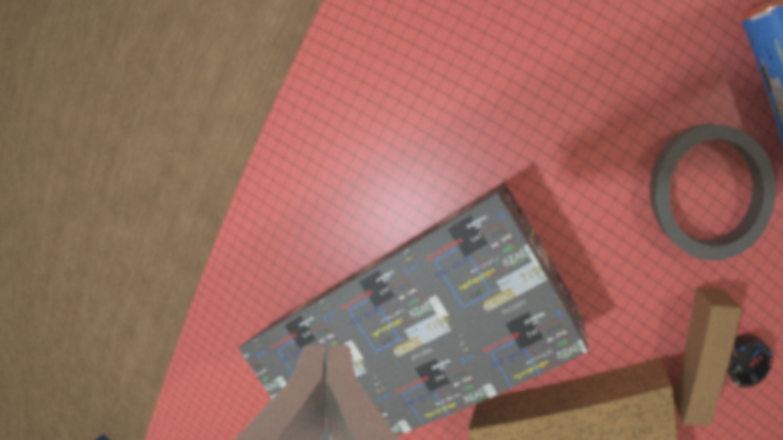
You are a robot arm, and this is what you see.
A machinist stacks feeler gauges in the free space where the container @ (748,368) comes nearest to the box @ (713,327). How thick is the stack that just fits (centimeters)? 1.2
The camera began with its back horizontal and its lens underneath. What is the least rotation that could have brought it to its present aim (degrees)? 20
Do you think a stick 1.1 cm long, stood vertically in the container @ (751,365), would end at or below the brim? yes
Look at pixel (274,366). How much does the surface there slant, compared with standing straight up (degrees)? 90
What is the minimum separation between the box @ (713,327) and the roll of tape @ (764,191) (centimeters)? 2.7
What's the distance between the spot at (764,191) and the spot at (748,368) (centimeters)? 14.8
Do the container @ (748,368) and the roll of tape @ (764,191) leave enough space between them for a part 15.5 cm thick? no
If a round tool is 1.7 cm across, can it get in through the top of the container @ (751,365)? yes
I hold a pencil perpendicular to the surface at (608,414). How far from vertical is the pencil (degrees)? 1
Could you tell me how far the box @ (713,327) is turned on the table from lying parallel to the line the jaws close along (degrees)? 90
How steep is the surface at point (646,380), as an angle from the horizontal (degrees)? 90
